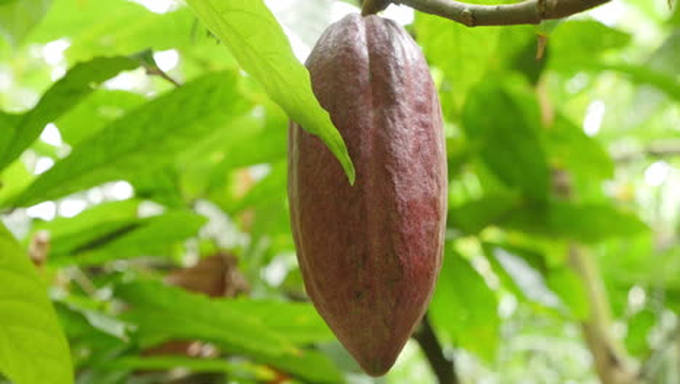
Say the depth of the cacao pod at <387, 192>. (Unit: centimetres) Roughly is fine. Tell me briefly.
About 72 cm from the camera.
Actual length of the cacao pod at <387, 192>, please. (Unit: centimetres) Roughly is fine. Tell me briefly.
Around 19 cm, longest side.
What is the depth value of the green leaf at <143, 137> in centimetres? Roughly is fine. Tell me briefly.
100 cm.
